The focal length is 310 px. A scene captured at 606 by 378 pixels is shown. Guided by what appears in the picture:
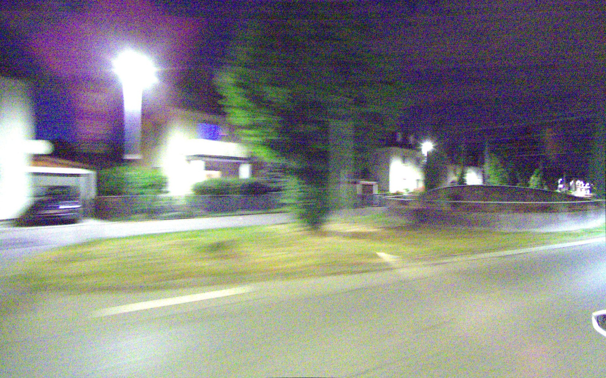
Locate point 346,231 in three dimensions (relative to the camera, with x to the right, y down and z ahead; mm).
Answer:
(1162, 1107, 8771)

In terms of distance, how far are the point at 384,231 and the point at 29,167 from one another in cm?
1614

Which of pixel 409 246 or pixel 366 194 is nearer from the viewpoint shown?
pixel 409 246

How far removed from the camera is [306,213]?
9510mm

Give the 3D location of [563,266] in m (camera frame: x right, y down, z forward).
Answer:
(4.71, 1.33, 5.68)

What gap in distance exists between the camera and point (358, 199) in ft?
84.0

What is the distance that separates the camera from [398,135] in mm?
39880

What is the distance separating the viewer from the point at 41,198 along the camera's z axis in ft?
38.2

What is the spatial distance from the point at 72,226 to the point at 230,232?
6.48 m

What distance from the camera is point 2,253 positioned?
6433mm

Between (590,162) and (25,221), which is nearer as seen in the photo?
(25,221)

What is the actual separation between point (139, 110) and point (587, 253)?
26.4 metres

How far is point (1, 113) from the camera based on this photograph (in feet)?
43.4

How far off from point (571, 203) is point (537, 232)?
5.20 m

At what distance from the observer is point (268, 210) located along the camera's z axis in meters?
17.5

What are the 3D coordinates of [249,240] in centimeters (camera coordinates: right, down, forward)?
(-128, 107, 705)

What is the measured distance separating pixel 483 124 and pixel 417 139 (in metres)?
25.6

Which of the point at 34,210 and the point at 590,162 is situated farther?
the point at 590,162

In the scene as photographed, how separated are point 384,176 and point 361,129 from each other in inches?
1180

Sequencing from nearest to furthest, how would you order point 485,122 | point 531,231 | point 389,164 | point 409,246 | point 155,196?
point 409,246
point 531,231
point 155,196
point 485,122
point 389,164

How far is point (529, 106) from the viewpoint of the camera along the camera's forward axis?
55.6ft

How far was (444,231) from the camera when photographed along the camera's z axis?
894cm

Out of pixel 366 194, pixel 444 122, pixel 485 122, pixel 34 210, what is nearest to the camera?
pixel 34 210
